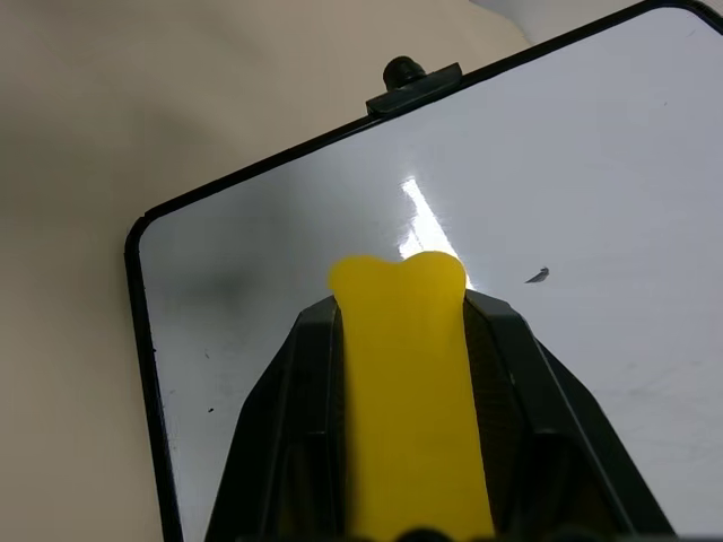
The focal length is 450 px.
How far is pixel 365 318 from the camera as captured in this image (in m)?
0.093

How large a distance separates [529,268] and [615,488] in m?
0.065

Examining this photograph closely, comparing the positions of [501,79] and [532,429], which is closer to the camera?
[532,429]

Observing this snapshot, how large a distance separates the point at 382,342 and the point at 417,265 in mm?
20

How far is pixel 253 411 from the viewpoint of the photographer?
6.7 cm

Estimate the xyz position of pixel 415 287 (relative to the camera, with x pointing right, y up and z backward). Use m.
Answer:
(0.013, -0.004, -0.096)

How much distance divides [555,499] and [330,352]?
4.0cm

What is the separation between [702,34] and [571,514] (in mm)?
133

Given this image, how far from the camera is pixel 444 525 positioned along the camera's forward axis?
0.073 metres

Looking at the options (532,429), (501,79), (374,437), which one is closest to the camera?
(532,429)

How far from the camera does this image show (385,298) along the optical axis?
0.095 m

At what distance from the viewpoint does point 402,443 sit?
8.2 cm

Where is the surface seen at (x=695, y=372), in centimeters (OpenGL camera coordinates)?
(7.4, -2.2, -9.6)

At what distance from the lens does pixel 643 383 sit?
0.321 feet

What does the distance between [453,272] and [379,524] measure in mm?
52

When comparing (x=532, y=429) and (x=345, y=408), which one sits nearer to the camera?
(x=532, y=429)

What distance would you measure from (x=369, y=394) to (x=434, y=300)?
0.024 metres

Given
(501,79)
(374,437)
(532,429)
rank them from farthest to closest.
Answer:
(501,79), (374,437), (532,429)

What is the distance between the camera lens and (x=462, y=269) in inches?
3.94

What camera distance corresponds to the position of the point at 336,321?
0.292ft

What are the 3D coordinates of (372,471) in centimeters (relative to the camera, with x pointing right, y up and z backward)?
(0.3, -3.7, -8.1)

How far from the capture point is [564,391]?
6.6 cm
